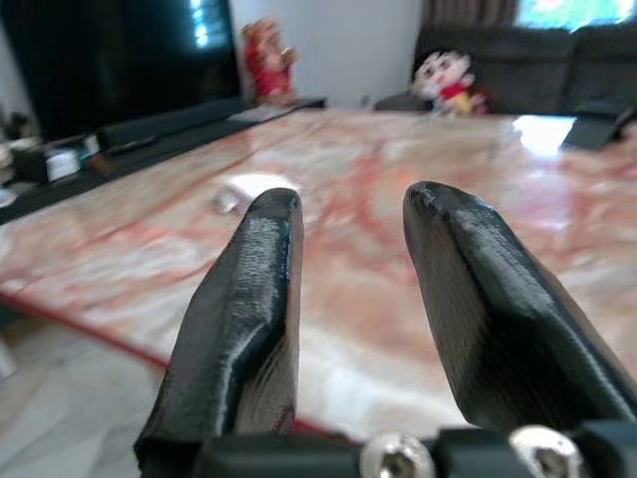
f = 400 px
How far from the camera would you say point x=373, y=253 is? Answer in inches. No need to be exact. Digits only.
15
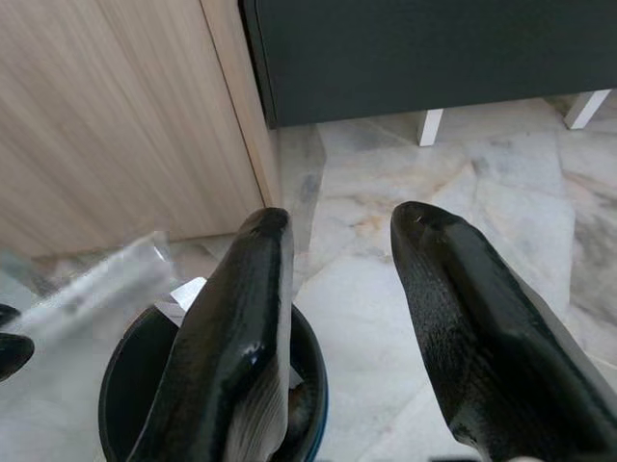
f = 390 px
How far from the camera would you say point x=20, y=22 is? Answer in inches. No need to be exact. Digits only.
16
